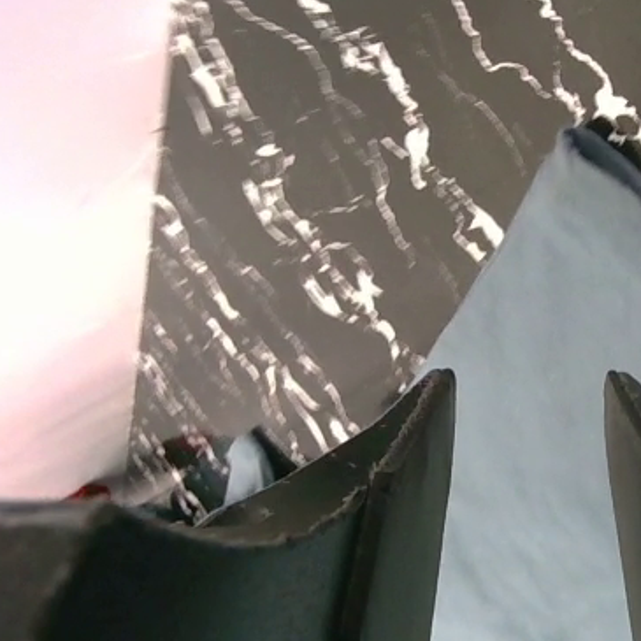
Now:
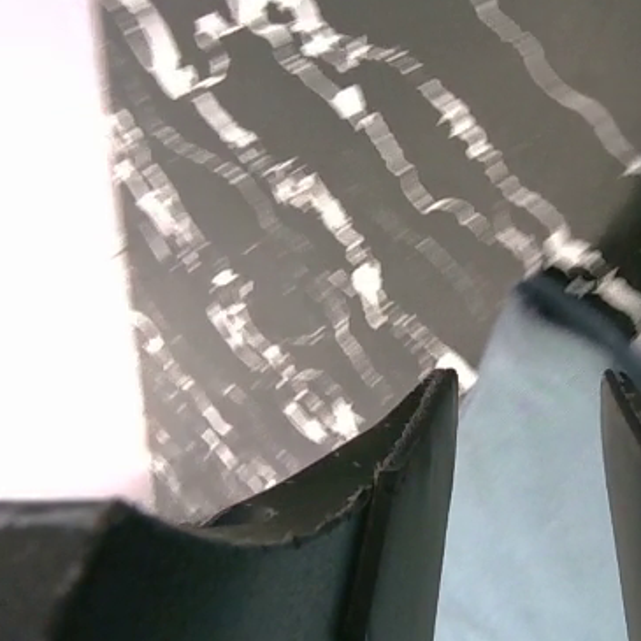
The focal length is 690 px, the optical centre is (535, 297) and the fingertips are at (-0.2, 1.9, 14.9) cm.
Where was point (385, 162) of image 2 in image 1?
[461, 23]
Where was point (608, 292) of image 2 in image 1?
[638, 143]
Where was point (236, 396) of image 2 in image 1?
[253, 276]
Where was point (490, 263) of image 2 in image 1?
[536, 121]
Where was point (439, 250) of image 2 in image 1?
[490, 111]
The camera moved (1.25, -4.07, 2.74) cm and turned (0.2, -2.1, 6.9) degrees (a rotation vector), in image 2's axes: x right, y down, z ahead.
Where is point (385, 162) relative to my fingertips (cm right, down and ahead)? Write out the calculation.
Match in image 1: (461, 23)
Lens distortion: small
With the camera's turn undone = (461, 23) rotated by (-0.2, 2.1, -6.9) degrees = (455, 36)
Disparity in y = 36 − 162 = -126 px
Pixels from centre = 36 − 297 = -261 px
Depth = (focal length × move down − pixels from centre × move ahead) ÷ disparity = (690 × (-4.07) − (-261) × 2.74) ÷ (-126) = (-2808.3 − (-715.14)) ÷ (-126) = -2093.16 ÷ (-126) = 16.6 cm
Right of the camera = (x − centre x) × depth ÷ focal length = (385 − 535) × 16.6 ÷ 690 = -3.6 cm
Down from the camera = (y − centre y) × depth ÷ focal length = (162 − 297) × 16.6 ÷ 690 = -3.2 cm
From the fingertips = (right, down, depth) − fingertips = (-3.6, -3.2, 16.6) − (-0.2, 1.9, 14.9) = (-3.4, -5.1, 1.7) cm
Between the fingers? no
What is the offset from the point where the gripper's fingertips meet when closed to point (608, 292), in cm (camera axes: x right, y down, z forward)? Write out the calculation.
Match in image 1: (638, 143)
Lens distortion: small
With the camera's turn undone = (638, 143) rotated by (-0.2, 2.1, -6.9) degrees = (645, 132)
Disparity in y = 132 − 292 = -160 px
Pixels from centre = 132 − 297 = -165 px
Depth = (focal length × move down − pixels from centre × move ahead) ÷ disparity = (690 × (-4.07) − (-165) × 2.74) ÷ (-160) = (-2808.3 − (-452.1)) ÷ (-160) = -2356.2 ÷ (-160) = 14.7 cm
Right of the camera = (x − centre x) × depth ÷ focal length = (608 − 535) × 14.7 ÷ 690 = 1.6 cm
Down from the camera = (y − centre y) × depth ÷ focal length = (292 − 297) × 14.7 ÷ 690 = -0.1 cm
From the fingertips = (right, down, depth) − fingertips = (1.6, -0.1, 14.7) − (-0.2, 1.9, 14.9) = (1.8, -2.0, -0.2) cm
Between the fingers? maybe
